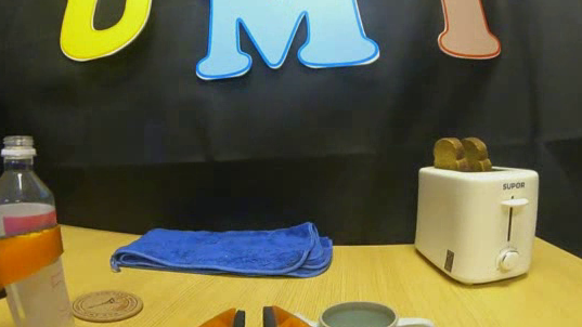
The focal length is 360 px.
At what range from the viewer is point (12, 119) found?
70.0 centimetres

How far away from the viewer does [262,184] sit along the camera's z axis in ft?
2.134

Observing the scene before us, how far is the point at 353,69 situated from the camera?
0.623 meters

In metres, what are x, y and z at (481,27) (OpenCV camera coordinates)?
(0.412, -0.318, 0.600)

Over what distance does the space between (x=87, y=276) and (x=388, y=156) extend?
22.07 inches

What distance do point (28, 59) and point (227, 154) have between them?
0.647m

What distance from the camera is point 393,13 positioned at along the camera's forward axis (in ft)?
2.022

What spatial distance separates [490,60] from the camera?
1.967ft

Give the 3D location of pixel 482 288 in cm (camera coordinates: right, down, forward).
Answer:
(25.9, 18.4, 38.1)

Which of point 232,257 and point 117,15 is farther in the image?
point 117,15

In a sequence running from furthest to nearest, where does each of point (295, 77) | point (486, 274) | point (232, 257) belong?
1. point (295, 77)
2. point (232, 257)
3. point (486, 274)

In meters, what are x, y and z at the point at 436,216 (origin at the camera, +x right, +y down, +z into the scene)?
(0.224, 0.090, 0.493)

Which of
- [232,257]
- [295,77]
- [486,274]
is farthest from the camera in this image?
[295,77]

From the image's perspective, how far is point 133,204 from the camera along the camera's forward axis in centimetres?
68.4

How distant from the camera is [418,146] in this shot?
0.618 m

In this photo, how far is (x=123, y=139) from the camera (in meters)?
0.670

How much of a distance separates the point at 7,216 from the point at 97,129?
0.544m

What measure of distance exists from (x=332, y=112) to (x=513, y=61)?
1.381 ft

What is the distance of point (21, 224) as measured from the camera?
19.8 centimetres

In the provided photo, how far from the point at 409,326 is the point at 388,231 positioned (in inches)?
16.72

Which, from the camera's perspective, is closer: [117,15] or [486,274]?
[486,274]

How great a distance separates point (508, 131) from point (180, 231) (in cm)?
69.3
